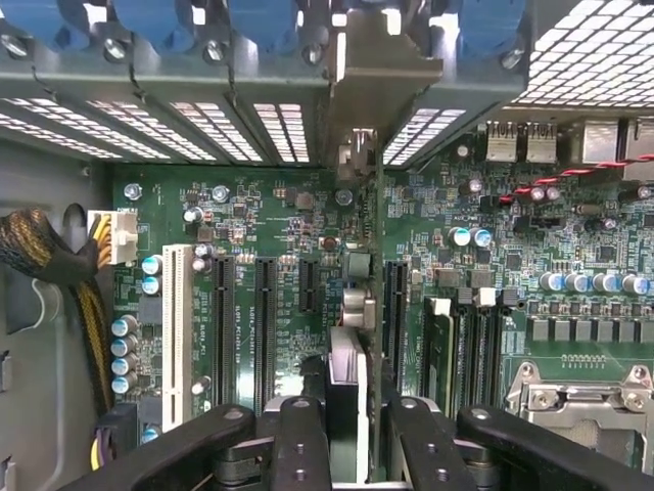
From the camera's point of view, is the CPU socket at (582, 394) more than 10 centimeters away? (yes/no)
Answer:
Yes.
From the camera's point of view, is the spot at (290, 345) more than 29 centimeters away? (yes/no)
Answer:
No.
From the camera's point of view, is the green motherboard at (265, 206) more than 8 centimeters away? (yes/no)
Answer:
Yes.
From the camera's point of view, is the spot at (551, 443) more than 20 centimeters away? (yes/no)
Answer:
No.
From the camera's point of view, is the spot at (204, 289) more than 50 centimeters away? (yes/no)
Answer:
No.
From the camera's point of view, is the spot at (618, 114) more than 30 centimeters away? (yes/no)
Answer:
No.
